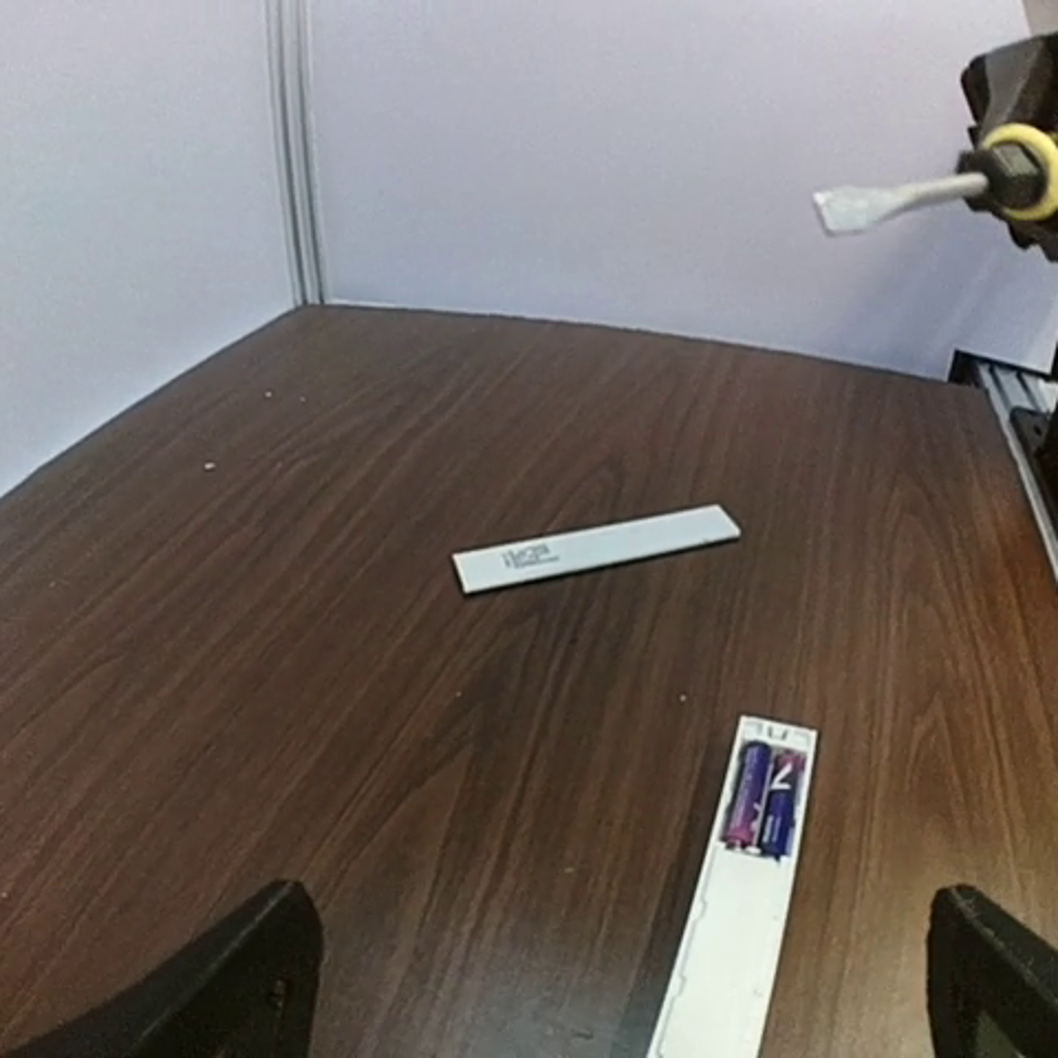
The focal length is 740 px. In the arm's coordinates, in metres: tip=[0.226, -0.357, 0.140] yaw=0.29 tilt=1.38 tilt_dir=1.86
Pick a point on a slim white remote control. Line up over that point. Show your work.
Slim white remote control: at (732, 970)
Going straight down, the gripper lands: below the picture
Gap right in the picture ≈ 0.032 m
Gap up in the picture ≈ 0.038 m
Picture right, in the arm's axes = (cos(yaw), sin(yaw)) = (cos(0.29), sin(0.29)) = (0.958, 0.286)
Picture up, in the arm's axes = (-sin(yaw), cos(yaw)) = (-0.286, 0.958)
Move = gap right · picture right + gap up · picture up = 0.032 · (0.958, 0.286) + 0.038 · (-0.286, 0.958) = (0.020, 0.046) m
New position = tip + move = (0.226, -0.357) + (0.020, 0.046) = (0.246, -0.311) m
Length of the move = √(0.020² + 0.046²) = 0.050 m
Lined up before the move (within 0.02 m)? 0.050 ≥ 0.02, so no
